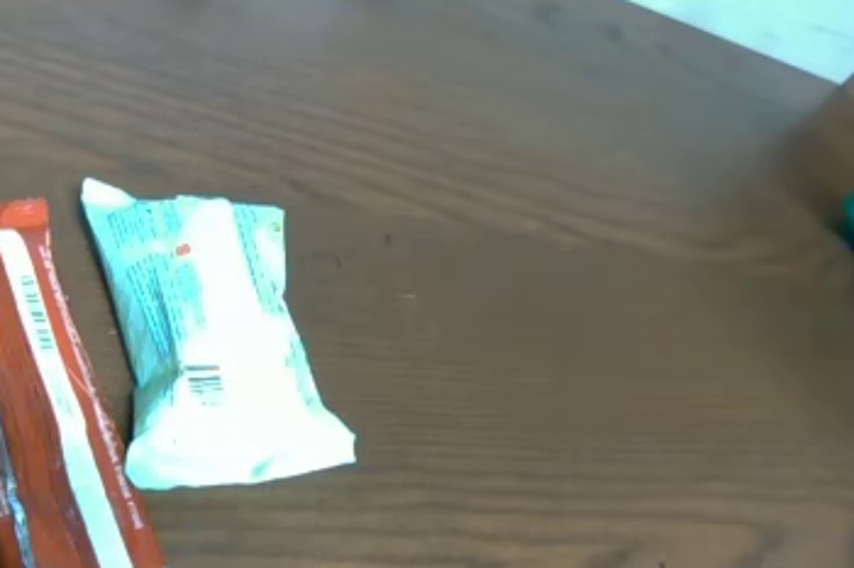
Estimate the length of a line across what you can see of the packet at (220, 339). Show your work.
Actual size ≈ 10.1 cm
Edges: (196, 197), (245, 481)
Size in pixels = √((245 − 196)² + (481 − 197)²) = 288 px
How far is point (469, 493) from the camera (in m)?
0.322
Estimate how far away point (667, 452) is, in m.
0.397
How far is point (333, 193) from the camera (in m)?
0.387
